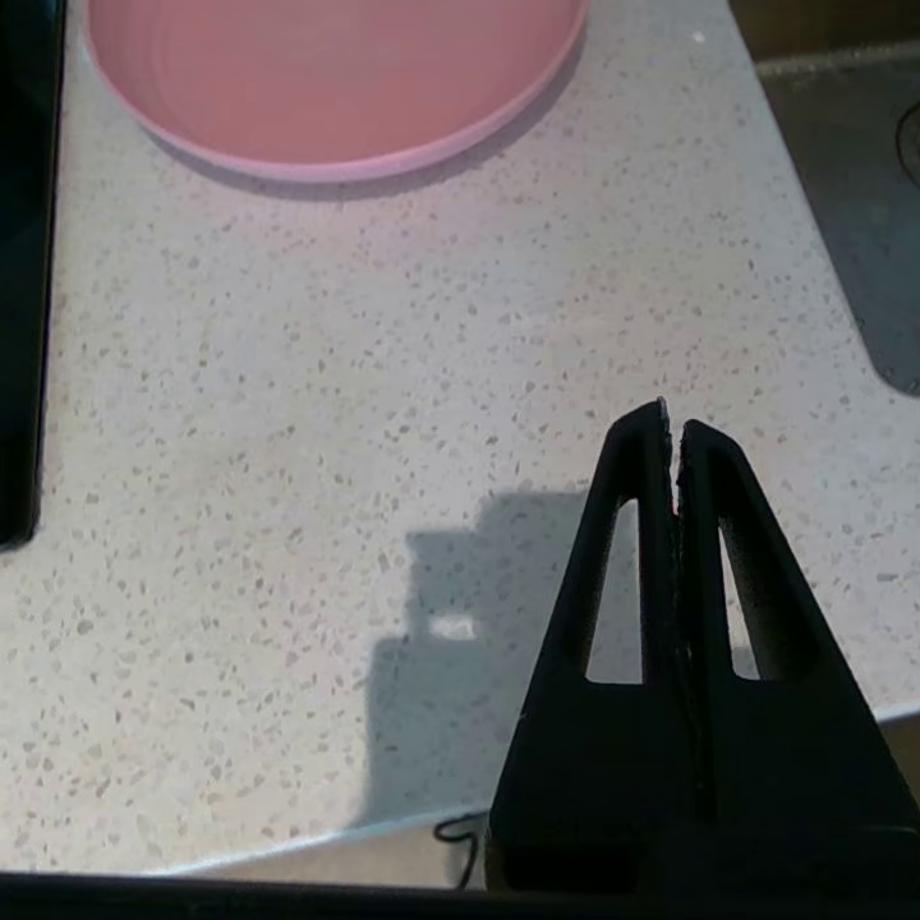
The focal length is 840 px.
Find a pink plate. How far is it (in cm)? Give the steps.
Pixel: (312, 91)
Opposite edges: (114, 90), (541, 90)
Apparent span = 541 - 114 = 427 px
Actual span ≈ 15.8 cm
Depth = focal length * actual span / apparent span = 840 * 15.8 / 427 = 31.1 cm
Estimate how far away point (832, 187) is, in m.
0.616
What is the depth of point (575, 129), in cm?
33.9
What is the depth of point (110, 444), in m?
0.278
